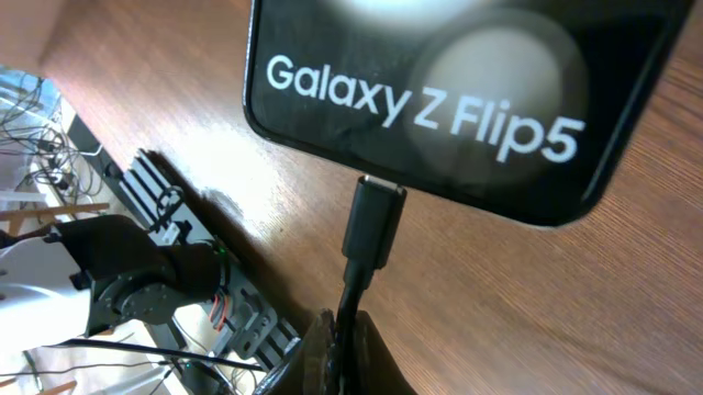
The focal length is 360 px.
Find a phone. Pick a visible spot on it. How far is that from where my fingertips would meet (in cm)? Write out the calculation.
Where the fingertips would meet: at (347, 327), depth ≈ 9.5 cm
Phone: at (472, 98), depth ≈ 5.8 cm
Forward = object depth − fingertip depth = 5.8 − 9.5 = -3.7 cm
Right of the fingertips ≈ 2.1 cm
Down from the fingertips ≈ -5.1 cm
Straight-line distance = √(forward² + right² + down²) = √((-3.7)² + 2.1² + (-5.1)²) = 6.6 cm
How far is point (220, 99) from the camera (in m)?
0.43
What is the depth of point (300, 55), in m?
0.07
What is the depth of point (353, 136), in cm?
6.9
